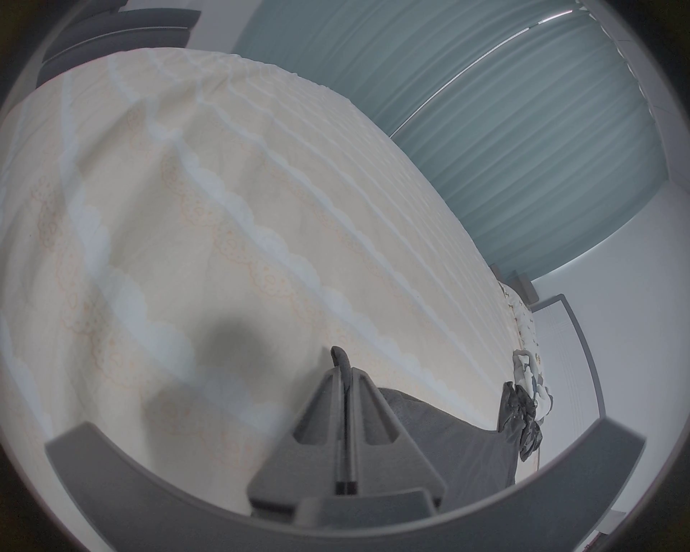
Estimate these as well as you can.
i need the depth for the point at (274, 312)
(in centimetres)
9.5 cm
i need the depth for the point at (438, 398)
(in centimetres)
14.9 cm
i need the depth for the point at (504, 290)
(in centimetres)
104.0 cm
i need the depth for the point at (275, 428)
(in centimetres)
6.8 cm
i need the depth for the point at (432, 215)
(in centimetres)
45.3 cm
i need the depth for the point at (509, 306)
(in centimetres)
93.1 cm
